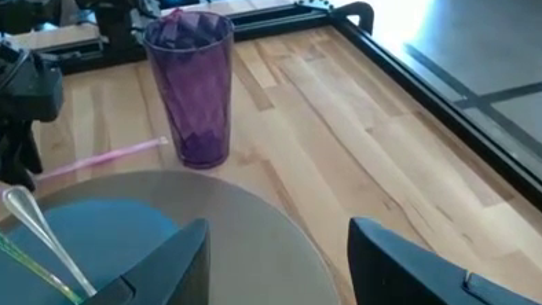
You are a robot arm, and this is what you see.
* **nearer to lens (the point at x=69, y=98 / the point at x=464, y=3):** the point at x=69, y=98
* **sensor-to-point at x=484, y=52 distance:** 245.7 cm
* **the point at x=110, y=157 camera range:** 53.4 cm
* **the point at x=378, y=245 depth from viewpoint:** 8.8 cm
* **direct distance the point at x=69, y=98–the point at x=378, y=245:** 63.8 cm
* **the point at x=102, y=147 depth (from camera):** 54.8 cm
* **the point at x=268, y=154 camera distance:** 53.5 cm
